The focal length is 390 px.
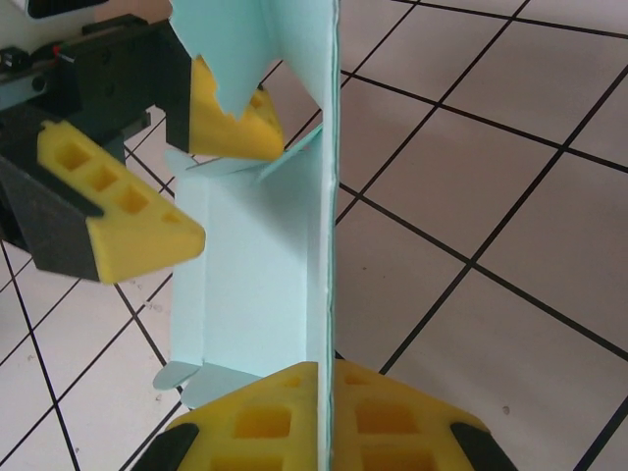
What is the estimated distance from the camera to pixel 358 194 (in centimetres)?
30.5

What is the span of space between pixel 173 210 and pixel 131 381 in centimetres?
23.1

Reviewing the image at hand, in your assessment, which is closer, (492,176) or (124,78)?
(124,78)

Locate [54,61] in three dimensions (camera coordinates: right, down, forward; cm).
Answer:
(-10.5, -7.2, 15.5)

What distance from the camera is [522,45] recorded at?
30.4 cm

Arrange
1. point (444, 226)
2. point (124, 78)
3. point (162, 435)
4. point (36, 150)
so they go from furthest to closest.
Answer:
point (444, 226), point (124, 78), point (36, 150), point (162, 435)

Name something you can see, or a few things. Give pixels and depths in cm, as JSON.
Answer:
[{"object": "paper box", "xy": [260, 266], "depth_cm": 20.5}, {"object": "bench", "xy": [472, 196], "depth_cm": 26.5}]

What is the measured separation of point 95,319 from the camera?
1.185ft

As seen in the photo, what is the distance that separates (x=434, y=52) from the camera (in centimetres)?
34.0

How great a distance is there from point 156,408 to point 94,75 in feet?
0.775

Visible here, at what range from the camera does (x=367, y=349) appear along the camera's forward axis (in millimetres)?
247

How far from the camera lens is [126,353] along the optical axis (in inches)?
12.86

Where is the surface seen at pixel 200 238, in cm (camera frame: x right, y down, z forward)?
(-4.3, 0.0, 14.6)

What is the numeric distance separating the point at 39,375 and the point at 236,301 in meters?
0.278

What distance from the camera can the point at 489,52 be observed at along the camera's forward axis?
31.5 centimetres

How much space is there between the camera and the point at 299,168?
0.204 m

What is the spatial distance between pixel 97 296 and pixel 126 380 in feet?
0.338

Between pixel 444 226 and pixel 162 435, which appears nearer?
pixel 162 435
